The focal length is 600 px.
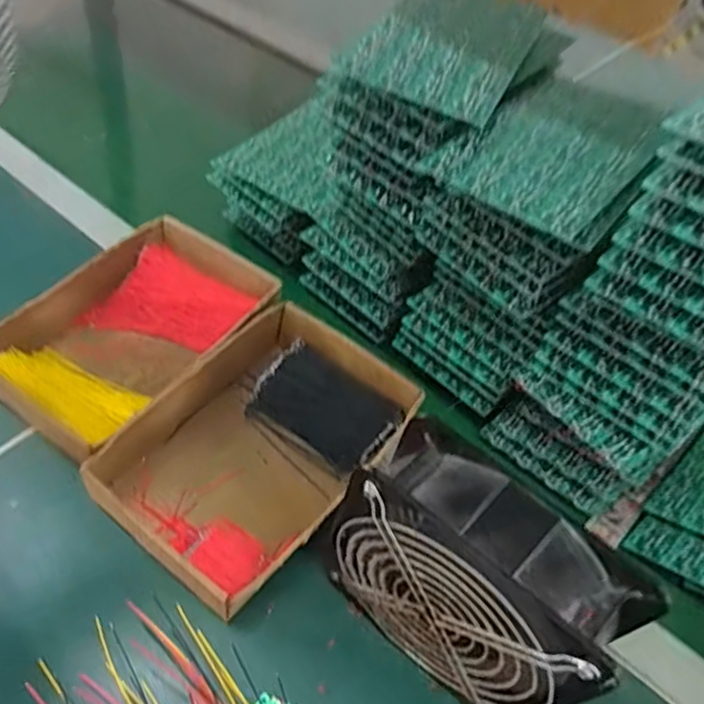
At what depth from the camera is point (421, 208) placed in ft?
1.579

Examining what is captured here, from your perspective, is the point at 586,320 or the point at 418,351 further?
the point at 418,351

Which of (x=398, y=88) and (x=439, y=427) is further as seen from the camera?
(x=398, y=88)

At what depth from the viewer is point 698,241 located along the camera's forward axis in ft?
1.214

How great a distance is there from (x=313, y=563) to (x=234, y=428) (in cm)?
12.8

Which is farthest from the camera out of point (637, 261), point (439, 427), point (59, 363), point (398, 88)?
point (59, 363)

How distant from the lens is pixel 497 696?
32.4 cm

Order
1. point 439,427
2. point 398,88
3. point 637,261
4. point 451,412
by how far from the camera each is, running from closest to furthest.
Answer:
point 439,427, point 637,261, point 398,88, point 451,412

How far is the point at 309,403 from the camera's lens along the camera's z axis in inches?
19.11

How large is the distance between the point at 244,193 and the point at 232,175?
2.0cm

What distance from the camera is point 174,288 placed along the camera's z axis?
1.802ft

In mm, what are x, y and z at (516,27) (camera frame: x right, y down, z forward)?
(110, -227, 505)

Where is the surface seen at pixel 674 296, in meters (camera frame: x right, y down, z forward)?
(0.174, -0.026, 0.380)

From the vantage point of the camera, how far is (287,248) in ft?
2.026

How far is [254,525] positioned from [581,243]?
287 mm

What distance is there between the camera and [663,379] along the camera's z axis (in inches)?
16.30

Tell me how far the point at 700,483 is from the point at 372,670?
30.1 cm

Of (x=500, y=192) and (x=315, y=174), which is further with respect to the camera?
(x=315, y=174)

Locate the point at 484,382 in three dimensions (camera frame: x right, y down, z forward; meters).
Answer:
(0.101, 0.029, 0.509)

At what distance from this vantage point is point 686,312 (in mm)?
379

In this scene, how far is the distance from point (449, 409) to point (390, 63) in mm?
262

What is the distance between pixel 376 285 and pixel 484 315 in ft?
0.305

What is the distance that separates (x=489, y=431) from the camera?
51.6cm
